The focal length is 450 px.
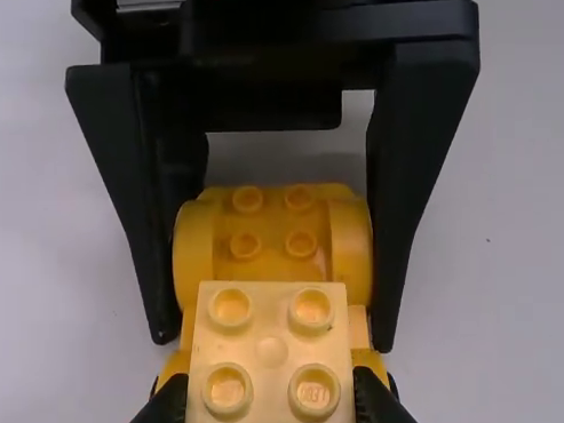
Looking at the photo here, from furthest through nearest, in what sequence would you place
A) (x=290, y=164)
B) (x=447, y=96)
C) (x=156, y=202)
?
(x=290, y=164) → (x=156, y=202) → (x=447, y=96)

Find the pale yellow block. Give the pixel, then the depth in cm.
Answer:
[270, 350], 8.8 cm

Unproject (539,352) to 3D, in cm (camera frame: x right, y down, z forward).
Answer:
(8.0, 4.4, 13.8)

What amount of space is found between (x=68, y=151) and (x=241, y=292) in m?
0.130

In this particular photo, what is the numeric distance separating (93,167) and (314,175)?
0.090 meters

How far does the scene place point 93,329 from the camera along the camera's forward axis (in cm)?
14.3

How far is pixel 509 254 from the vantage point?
15.7cm

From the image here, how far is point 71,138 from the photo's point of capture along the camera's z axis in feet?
0.623

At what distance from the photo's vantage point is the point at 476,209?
0.168 m

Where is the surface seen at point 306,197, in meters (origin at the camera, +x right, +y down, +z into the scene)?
(0.007, -0.004, 0.134)

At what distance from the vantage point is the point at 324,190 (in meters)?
0.137

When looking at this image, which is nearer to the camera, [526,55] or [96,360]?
[96,360]

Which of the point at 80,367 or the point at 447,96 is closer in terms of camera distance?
the point at 447,96

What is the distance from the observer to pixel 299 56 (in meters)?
0.106

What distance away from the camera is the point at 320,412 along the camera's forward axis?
0.258 ft

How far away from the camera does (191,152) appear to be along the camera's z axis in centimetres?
14.6

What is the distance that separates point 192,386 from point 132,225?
0.174ft

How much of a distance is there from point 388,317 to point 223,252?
0.162 feet
